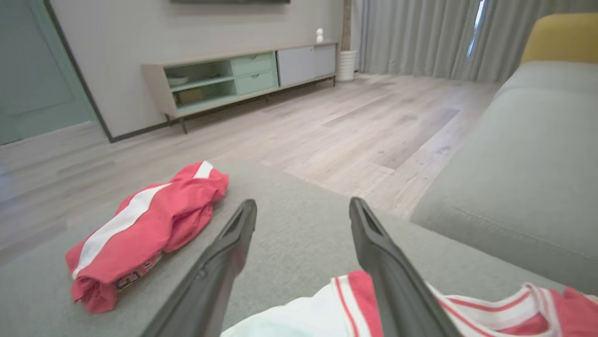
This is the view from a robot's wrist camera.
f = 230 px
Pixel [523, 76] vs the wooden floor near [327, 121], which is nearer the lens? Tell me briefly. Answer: Should be pixel [523, 76].
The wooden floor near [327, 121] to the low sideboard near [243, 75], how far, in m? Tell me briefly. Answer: 0.84 m or so.
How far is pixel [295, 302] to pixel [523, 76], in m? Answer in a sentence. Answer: It's about 1.73 m.
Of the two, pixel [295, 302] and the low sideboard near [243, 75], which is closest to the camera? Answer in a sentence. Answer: That would be pixel [295, 302].
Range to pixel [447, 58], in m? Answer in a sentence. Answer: The depth is 2.76 m.
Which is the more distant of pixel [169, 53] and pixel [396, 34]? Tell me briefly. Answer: Pixel [396, 34], I'd say.
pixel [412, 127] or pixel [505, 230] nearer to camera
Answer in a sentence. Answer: Pixel [505, 230] is closer to the camera.
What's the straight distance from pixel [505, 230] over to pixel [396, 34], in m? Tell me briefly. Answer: 3.54 m or so.
